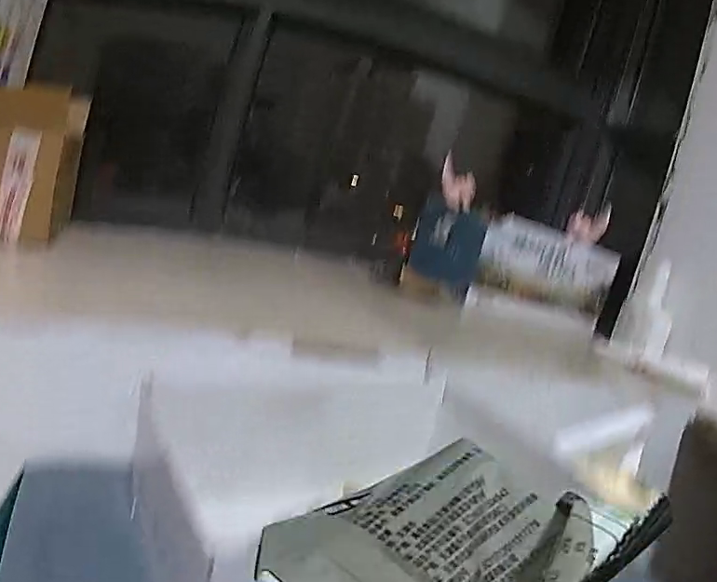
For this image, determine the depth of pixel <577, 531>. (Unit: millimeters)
97mm.

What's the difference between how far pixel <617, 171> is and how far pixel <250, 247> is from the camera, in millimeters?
166mm.

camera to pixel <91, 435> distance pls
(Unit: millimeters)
457mm.

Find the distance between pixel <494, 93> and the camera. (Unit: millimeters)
1108mm.

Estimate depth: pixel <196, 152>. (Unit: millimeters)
960mm.

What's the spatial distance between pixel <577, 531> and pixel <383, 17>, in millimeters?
1028mm.

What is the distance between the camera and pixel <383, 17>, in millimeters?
964mm.

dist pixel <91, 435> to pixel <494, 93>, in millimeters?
976mm.

